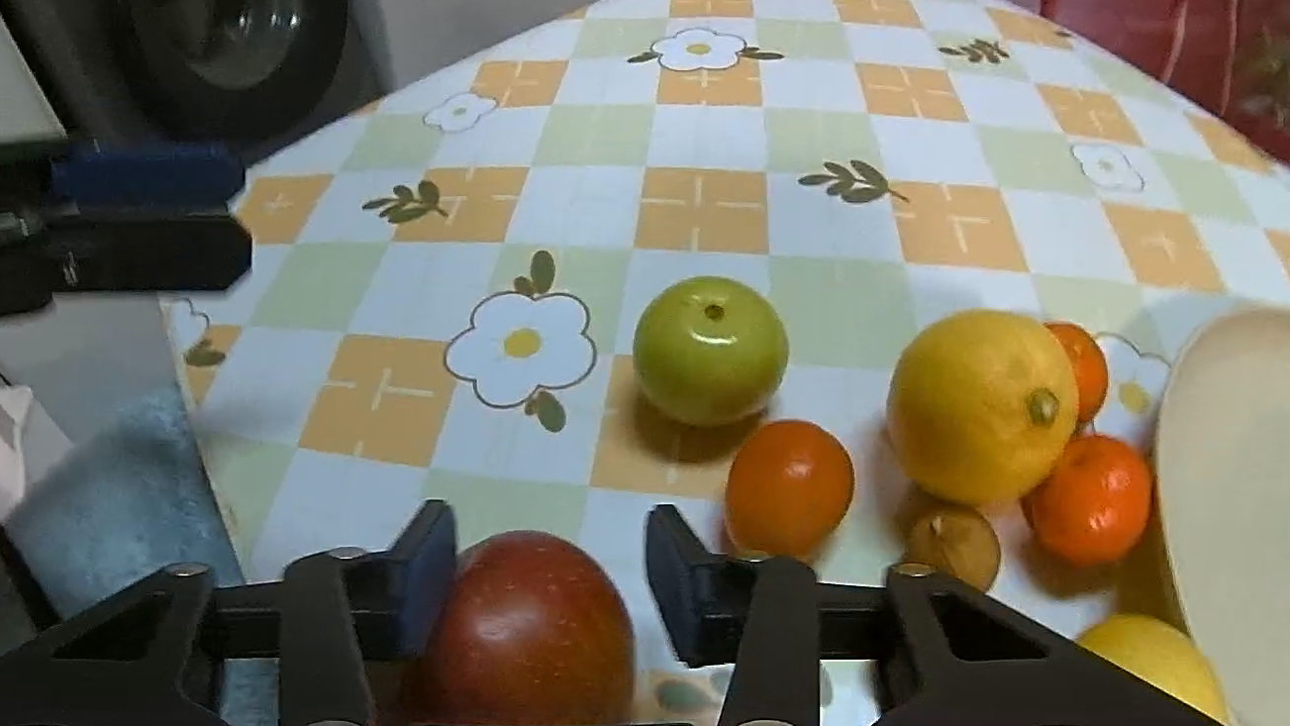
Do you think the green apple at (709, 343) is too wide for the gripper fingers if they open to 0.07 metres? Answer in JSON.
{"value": false}
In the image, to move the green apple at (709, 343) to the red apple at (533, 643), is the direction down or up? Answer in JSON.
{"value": "down"}
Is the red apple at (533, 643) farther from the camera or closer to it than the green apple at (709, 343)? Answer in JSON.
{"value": "closer"}
